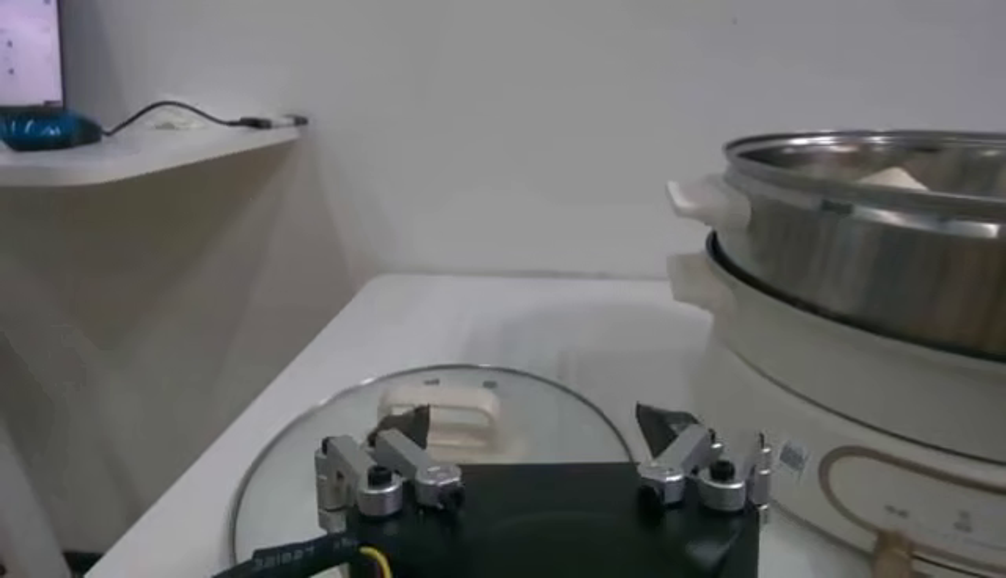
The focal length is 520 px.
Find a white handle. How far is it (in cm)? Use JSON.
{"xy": [708, 201], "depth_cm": 33.0}
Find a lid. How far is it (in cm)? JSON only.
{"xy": [477, 431], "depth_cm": 35.6}
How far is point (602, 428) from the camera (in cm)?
41.7
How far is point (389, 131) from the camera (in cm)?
68.8
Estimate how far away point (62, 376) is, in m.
0.93
